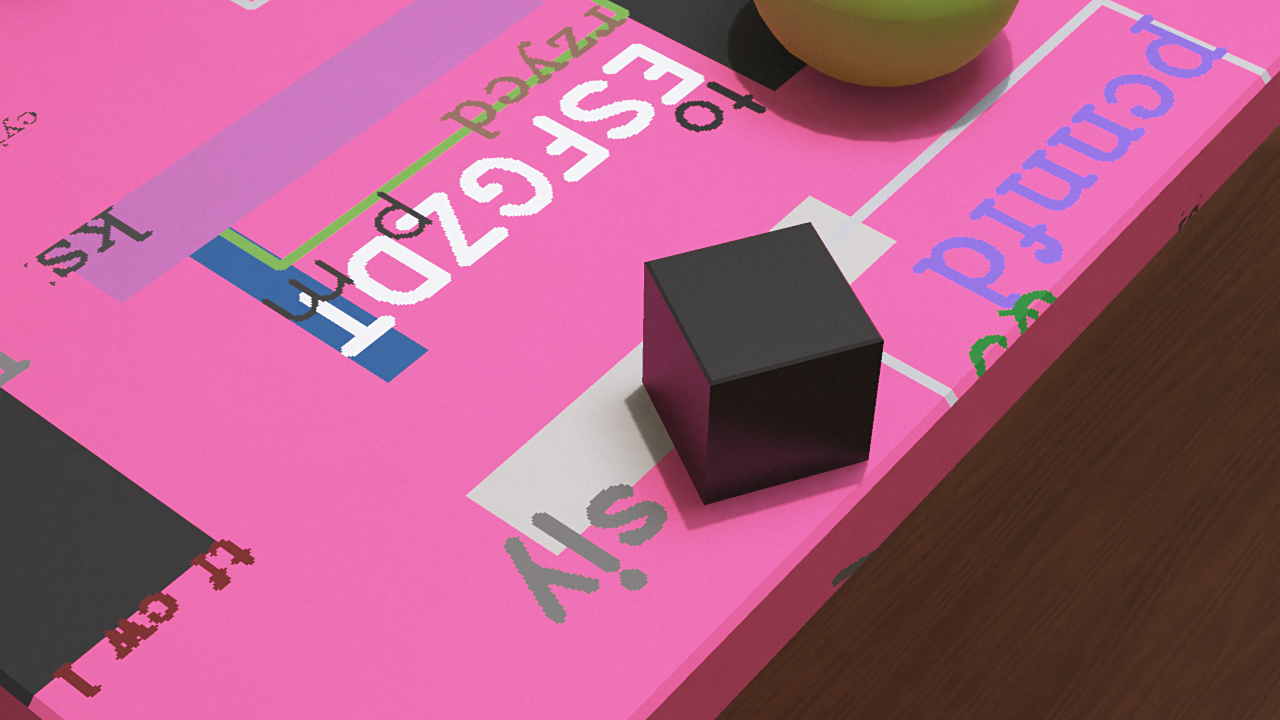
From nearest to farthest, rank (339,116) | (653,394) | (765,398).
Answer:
1. (765,398)
2. (653,394)
3. (339,116)

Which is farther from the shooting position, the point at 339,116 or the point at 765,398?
the point at 339,116

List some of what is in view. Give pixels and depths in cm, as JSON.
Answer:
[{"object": "cube", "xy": [759, 361], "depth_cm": 43.8}]

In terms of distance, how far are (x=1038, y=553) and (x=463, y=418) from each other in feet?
2.695

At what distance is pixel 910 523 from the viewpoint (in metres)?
1.263

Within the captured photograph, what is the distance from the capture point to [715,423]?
1.452 ft

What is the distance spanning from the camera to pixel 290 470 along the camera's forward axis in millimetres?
467

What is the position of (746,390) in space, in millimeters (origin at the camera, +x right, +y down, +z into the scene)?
(21, 6, 439)

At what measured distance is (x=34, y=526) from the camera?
0.455 metres

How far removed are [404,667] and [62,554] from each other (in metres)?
0.078

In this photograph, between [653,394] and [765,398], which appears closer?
[765,398]

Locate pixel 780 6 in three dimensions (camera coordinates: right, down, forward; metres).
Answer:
(0.034, -0.086, 0.532)

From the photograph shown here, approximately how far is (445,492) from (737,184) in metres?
0.119

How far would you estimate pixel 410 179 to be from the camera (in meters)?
0.532

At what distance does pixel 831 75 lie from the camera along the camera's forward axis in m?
0.548

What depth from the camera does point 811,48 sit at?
21.05 inches

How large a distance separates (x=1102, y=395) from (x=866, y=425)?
0.906m

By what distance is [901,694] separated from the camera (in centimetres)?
117.9
